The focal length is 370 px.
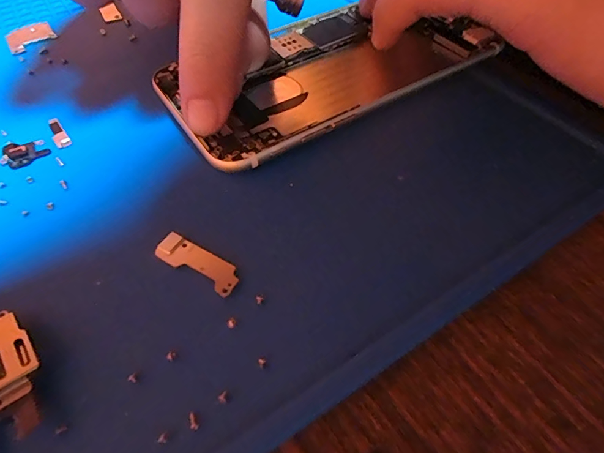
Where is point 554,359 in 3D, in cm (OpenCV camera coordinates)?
(5.8, 3.1, 8.7)

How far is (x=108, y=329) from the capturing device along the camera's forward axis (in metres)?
0.09

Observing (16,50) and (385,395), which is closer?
(385,395)

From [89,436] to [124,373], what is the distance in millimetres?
13

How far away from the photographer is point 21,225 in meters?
0.11

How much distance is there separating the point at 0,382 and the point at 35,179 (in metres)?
0.07

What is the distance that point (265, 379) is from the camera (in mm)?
82

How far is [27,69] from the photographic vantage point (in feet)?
0.52

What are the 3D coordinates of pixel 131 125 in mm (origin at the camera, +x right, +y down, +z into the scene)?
(-63, -37, 139)

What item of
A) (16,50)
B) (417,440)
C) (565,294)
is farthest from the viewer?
(16,50)

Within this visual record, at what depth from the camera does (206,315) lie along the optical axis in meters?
0.09

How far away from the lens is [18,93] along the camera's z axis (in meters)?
0.15

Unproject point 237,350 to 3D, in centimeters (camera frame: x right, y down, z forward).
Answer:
(-1.5, 2.9, 8.6)

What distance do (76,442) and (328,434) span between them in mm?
51

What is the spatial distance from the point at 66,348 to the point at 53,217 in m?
0.04

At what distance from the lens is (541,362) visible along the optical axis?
86mm

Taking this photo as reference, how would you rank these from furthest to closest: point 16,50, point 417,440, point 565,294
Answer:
point 16,50
point 565,294
point 417,440

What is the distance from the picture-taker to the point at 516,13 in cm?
10.0

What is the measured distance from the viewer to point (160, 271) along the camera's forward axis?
0.10 metres

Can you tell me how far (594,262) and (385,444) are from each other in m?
0.08

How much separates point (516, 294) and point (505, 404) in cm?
2.8

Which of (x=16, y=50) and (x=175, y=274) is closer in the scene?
(x=175, y=274)
